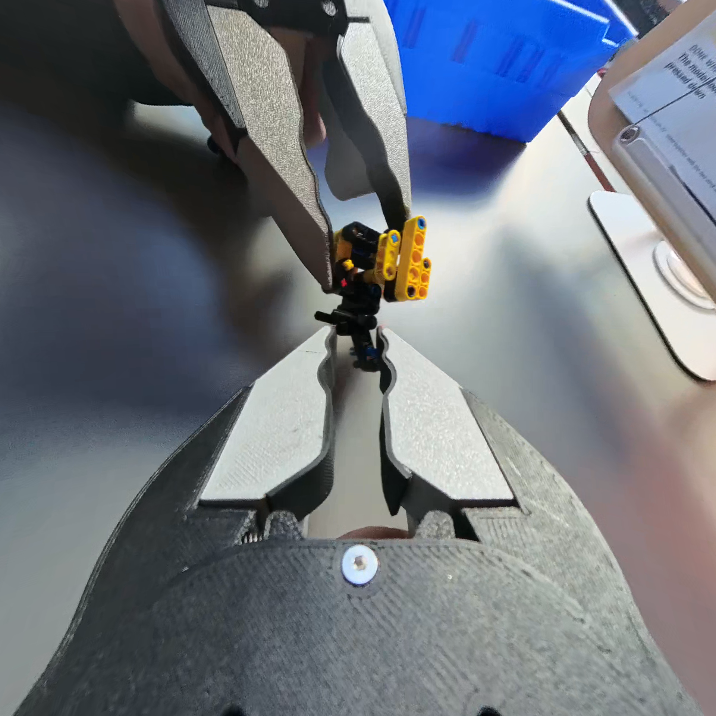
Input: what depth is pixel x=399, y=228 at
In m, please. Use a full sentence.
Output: Seen from the camera, pixel x=399, y=228 lies at a depth of 0.152 m.
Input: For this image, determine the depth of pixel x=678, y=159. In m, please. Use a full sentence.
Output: The camera is separated from pixel x=678, y=159 by 0.224 m.
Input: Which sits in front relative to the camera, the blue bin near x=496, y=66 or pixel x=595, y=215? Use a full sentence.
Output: Between the blue bin near x=496, y=66 and pixel x=595, y=215, the one more in the foreground is the blue bin near x=496, y=66.
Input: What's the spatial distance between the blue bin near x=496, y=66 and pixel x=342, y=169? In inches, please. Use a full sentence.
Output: The distance separating the blue bin near x=496, y=66 and pixel x=342, y=169 is roughly 8.6 in.
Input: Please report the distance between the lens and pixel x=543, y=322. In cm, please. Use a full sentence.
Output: Pixel x=543, y=322 sits 24.0 cm from the camera.
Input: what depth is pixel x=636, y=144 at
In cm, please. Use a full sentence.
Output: Pixel x=636, y=144 is at a depth of 23.0 cm.
